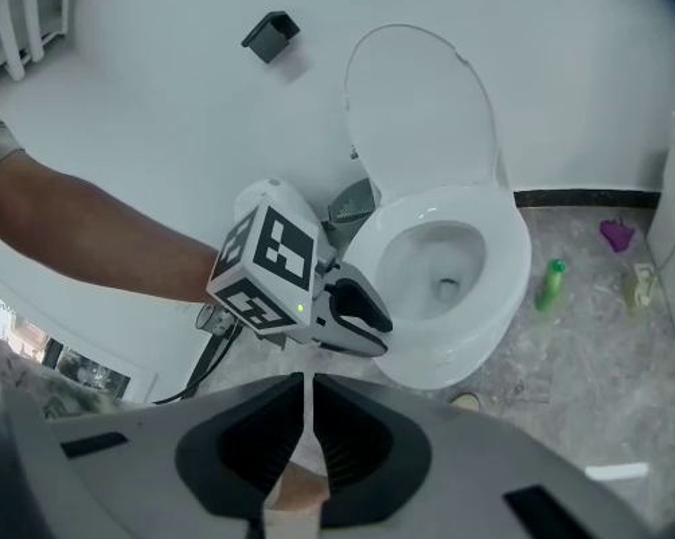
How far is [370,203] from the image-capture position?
1.096 m

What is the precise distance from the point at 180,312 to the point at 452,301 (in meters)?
1.785

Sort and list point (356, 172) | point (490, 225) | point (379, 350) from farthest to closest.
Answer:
1. point (356, 172)
2. point (490, 225)
3. point (379, 350)

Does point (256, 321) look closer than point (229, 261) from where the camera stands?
No

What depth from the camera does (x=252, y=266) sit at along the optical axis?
11.7 cm

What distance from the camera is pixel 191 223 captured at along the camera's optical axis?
53.50 inches

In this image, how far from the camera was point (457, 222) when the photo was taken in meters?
0.551

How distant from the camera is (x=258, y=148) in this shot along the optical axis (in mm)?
1096

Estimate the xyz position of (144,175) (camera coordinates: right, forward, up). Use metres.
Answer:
(-1.411, 1.043, 0.733)

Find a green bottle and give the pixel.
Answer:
(549, 282)

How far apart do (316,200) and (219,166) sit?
0.780 m

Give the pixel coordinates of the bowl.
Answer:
(453, 343)

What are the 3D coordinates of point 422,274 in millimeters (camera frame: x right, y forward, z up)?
(300, 700, -18)

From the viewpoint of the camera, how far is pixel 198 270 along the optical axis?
0.172 meters

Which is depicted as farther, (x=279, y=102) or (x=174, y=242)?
(x=279, y=102)

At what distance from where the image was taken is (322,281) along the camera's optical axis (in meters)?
0.204

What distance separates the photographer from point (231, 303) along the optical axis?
0.148 meters

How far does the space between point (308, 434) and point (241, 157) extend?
5.427 ft

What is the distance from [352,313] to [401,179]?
0.481 meters
